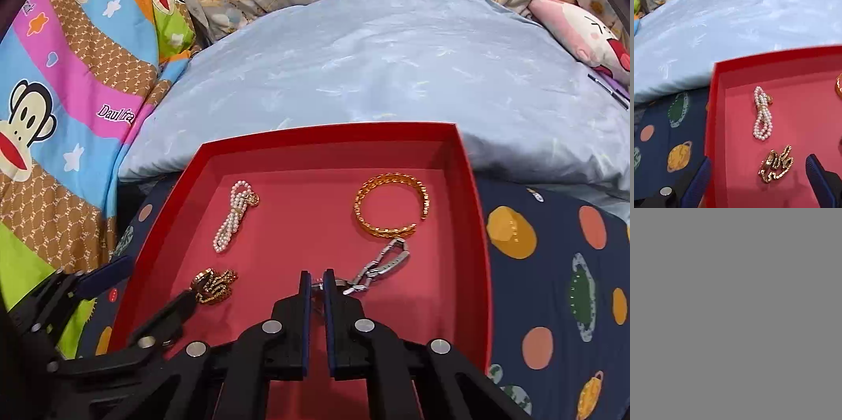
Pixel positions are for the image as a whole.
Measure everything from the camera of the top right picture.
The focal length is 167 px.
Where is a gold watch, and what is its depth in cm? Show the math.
Pixel: (775, 167)
Endpoints: (763, 182), (790, 145)
Size in pixels = √((790 - 763)² + (182 - 145)²) = 46 px
True size ≈ 4.5 cm
Distance = focal length · true size / size in pixels = 167 · 4.5 / 46 = 16.3 cm
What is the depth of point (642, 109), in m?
0.258
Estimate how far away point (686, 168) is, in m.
0.175
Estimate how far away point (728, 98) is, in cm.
22.6
